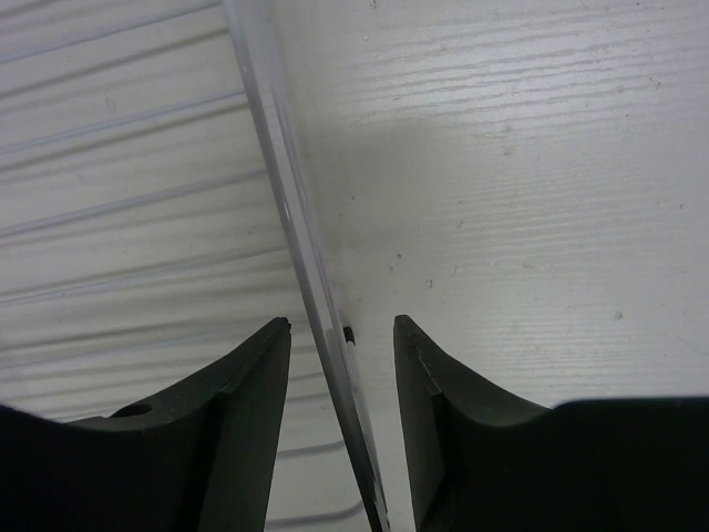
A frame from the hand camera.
From the camera's point of view, is the point at (377, 295) or the point at (390, 488) farther away?
[A] the point at (377, 295)
[B] the point at (390, 488)

B

Distance of the rack at (293, 216) from the lens?
[A] 439 millimetres
[B] 198 millimetres
[C] 294 millimetres

B

What's the camera's distance to the point at (312, 147)?
[A] 187 millimetres
[B] 682 millimetres
[C] 357 millimetres
[D] 98 millimetres

A

